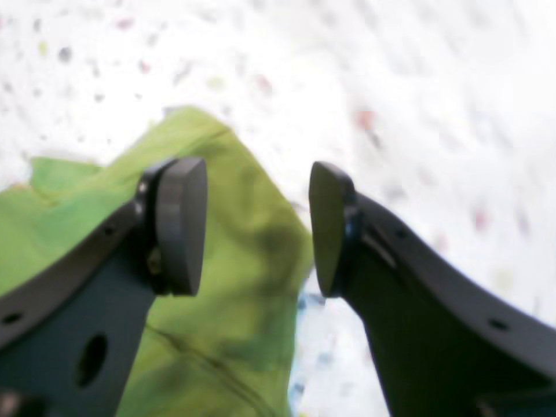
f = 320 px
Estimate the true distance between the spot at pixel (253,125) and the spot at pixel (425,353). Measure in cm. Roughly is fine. 16 centimetres.
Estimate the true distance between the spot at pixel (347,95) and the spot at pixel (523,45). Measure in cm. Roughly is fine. 9 centimetres.
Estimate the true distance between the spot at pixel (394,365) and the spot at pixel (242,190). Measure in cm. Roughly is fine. 13 centimetres.
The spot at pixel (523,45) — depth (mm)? 170 millimetres.
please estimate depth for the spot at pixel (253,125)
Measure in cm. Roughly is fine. 20 centimetres.
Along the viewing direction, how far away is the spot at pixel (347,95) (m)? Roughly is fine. 0.19 metres.
